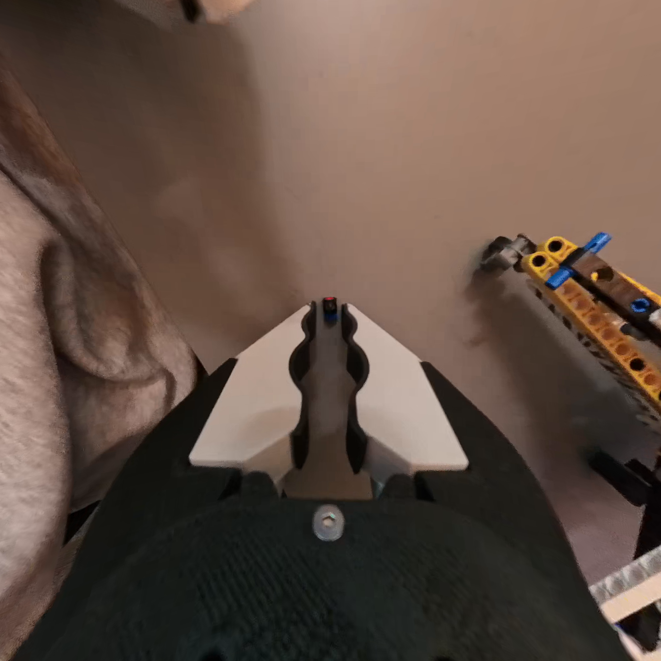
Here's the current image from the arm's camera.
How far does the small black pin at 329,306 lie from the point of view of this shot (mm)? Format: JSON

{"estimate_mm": 149}

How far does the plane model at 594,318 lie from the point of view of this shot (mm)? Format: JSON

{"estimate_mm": 114}

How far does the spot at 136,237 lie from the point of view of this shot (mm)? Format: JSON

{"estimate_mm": 142}

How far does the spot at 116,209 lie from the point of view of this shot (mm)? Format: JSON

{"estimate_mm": 138}

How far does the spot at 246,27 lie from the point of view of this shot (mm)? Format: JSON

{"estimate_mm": 117}

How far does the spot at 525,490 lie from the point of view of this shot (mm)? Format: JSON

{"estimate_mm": 59}

